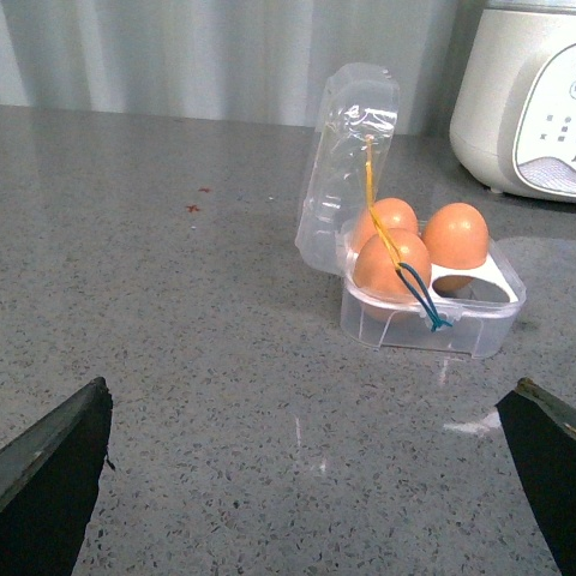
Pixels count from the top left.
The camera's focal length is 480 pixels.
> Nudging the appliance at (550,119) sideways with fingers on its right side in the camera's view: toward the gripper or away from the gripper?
Toward the gripper.
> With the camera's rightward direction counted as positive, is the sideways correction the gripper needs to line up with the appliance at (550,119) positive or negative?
Positive.
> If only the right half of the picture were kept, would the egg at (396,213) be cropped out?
No.
